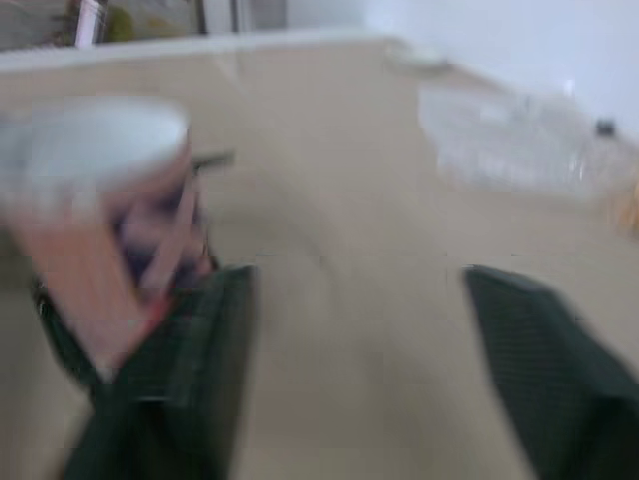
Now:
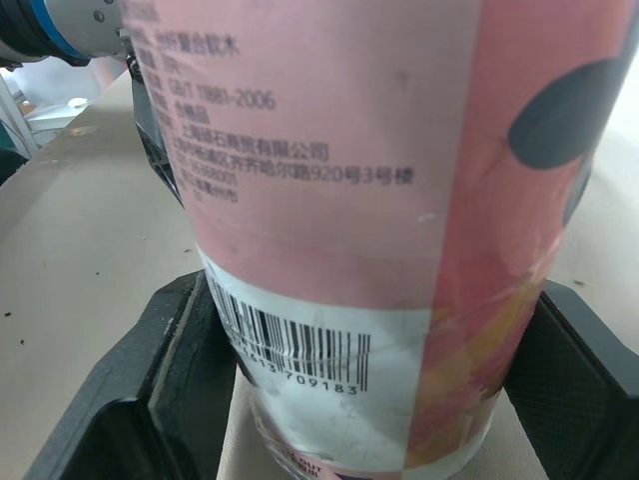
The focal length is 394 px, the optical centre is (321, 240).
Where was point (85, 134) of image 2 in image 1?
out of view
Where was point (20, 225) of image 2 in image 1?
out of view
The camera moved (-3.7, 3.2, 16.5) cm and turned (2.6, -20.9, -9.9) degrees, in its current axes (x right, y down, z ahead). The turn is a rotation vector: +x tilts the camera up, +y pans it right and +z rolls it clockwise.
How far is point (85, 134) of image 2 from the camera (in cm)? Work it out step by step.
Match in image 1: out of view, so can't triangulate
Depth ≈ 24.5 cm
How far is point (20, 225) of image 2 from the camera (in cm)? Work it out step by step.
Match in image 1: out of view, so can't triangulate
Depth ≈ 16.5 cm
